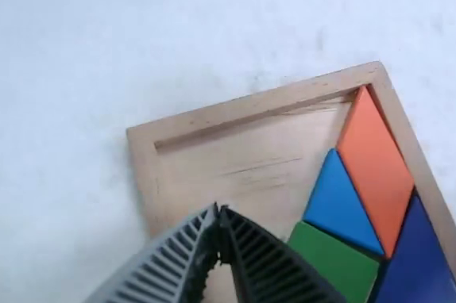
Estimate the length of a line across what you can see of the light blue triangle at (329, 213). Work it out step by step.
True size ≈ 2.3 cm
Edges: (310, 223), (359, 200)
Size in the image = sqrt((359 - 310)^2 + (223 - 200)^2) = 54 px
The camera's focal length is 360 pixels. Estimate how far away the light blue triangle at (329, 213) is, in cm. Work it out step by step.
Depth = focal length * true size / size in the image = 360 * 2.3 / 54 = 15.3 cm
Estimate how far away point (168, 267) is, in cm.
9.4
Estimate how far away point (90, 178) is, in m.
0.156
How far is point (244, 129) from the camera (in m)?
0.165
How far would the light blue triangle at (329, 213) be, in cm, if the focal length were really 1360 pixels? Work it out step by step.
Depth = focal length * true size / size in the image = 1360 * 2.3 / 54 = 57.9 cm
